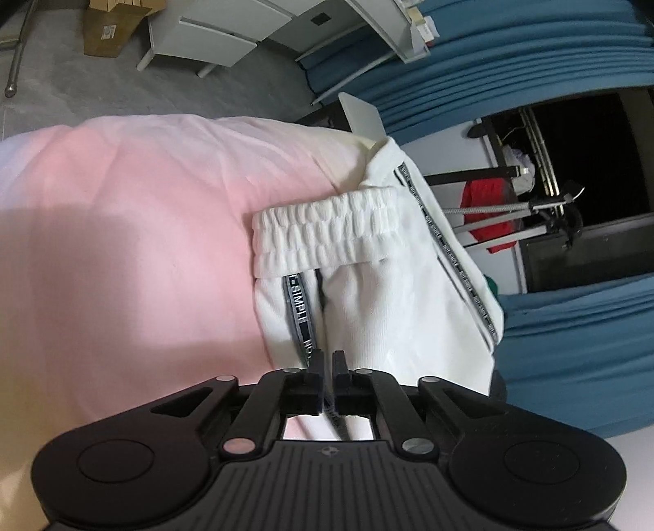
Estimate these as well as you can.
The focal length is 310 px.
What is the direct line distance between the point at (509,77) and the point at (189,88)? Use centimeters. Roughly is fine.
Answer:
166cm.
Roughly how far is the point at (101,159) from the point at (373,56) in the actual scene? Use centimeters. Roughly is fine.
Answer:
193cm.
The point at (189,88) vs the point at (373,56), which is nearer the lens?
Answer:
The point at (189,88).
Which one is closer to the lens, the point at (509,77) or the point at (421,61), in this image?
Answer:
The point at (509,77).
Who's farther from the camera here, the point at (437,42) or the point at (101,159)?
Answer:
The point at (437,42).
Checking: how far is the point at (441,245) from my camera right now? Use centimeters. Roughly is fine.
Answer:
48cm.
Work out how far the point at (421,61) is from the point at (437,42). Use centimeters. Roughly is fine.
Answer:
18cm.
